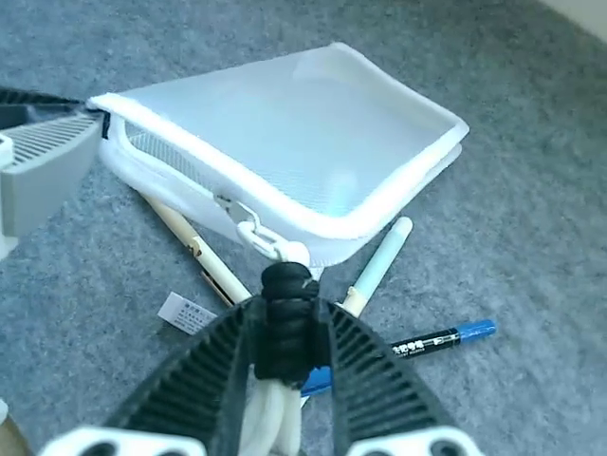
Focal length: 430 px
As seen in the photo, which lies farther from the camera: the spot at pixel <181, 220> or the spot at pixel <76, 390>?
the spot at pixel <181, 220>

How far away from the viewer does the blue pen at <446, 337> sit?
24.0 centimetres

Tell me how far it is between the pale green pen at <379, 256> and the blue pen at <446, 337>.
5.9 centimetres

